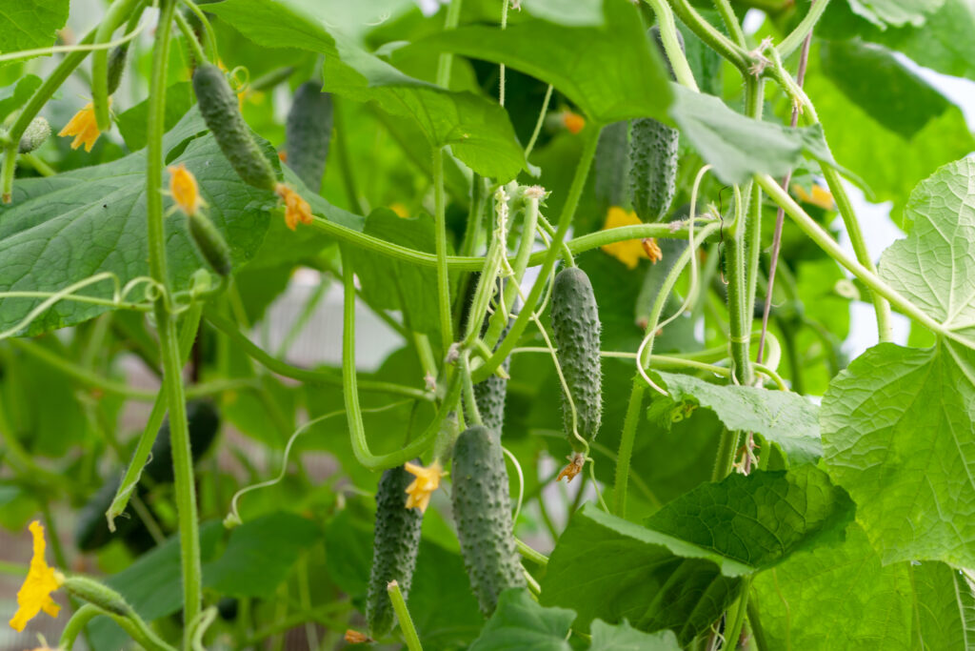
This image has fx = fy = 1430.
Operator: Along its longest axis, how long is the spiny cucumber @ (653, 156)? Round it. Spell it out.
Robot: ten centimetres
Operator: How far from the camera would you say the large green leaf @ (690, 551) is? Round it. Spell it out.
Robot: sixty-five centimetres
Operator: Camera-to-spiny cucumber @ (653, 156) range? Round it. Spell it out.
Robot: seventy-two centimetres
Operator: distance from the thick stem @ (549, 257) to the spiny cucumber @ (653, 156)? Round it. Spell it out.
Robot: twelve centimetres
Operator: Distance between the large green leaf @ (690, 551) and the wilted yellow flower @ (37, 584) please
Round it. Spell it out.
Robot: twenty-nine centimetres
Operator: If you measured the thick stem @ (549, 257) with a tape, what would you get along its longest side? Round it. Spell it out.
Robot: twelve centimetres
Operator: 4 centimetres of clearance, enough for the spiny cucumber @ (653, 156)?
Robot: yes
